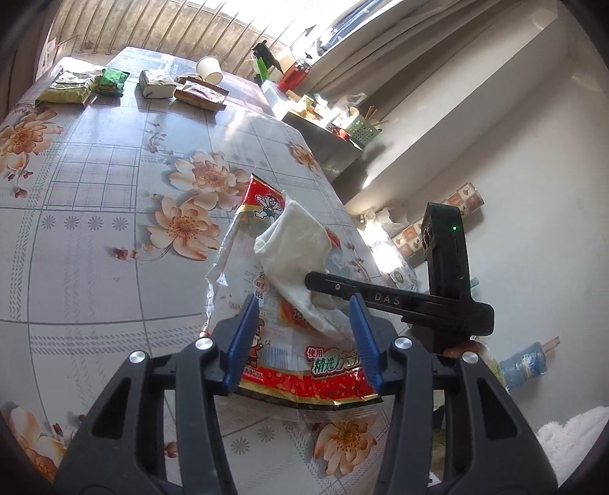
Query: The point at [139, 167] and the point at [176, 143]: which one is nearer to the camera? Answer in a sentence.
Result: The point at [139, 167] is nearer the lens.
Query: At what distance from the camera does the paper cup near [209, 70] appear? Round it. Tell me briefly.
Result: Close to 47cm.
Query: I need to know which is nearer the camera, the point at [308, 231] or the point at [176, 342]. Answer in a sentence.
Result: I'd say the point at [176, 342].
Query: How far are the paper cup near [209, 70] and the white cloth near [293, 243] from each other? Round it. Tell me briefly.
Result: 59cm
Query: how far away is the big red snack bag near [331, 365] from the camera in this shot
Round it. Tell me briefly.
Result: Somewhere near 20cm.
